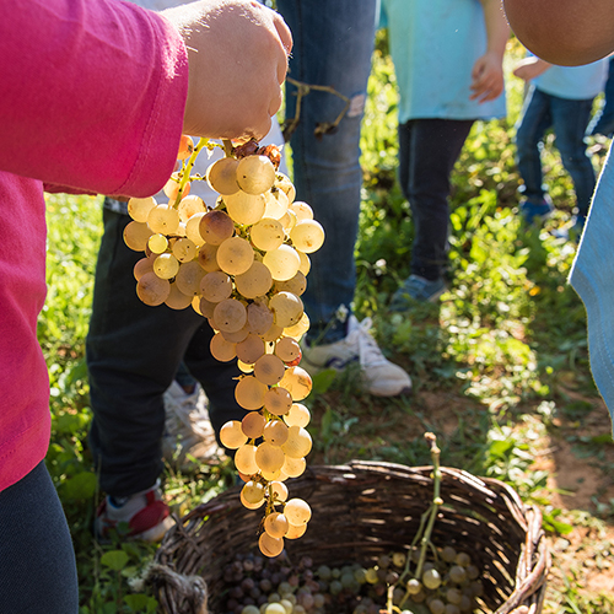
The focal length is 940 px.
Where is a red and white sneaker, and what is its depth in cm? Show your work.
Pixel: (135, 517)
Edge pixels: (95, 522), (170, 512)
Apparent span = √((170 - 95)² + (522 - 512)²) = 76 px
Actual span ≈ 10.3 cm
Distance = focal length · actual span / apparent span = 940 · 10.3 / 76 = 127.4 cm
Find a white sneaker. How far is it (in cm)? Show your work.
Pixel: (364, 355)
Edge pixels: (305, 345), (410, 382)
Apparent span = √((410 - 305)² + (382 - 345)²) = 111 px
Actual span ≈ 19.4 cm
Distance = focal length · actual span / apparent span = 940 · 19.4 / 111 = 164.3 cm
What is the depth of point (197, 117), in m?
0.753
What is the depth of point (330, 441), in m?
1.483
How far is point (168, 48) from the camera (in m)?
0.731
